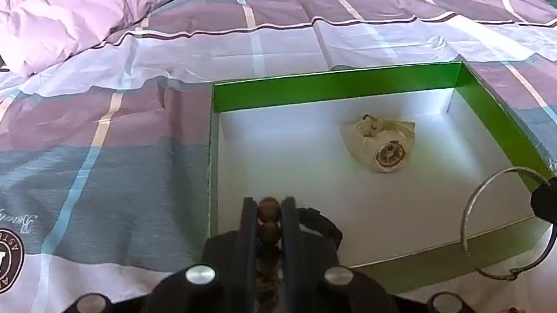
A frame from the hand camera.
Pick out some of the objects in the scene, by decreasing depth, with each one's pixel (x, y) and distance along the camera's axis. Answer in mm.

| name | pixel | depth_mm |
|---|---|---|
| green box | [280, 137] | 382 |
| gold brooch | [392, 153] | 324 |
| beige pouch | [381, 145] | 314 |

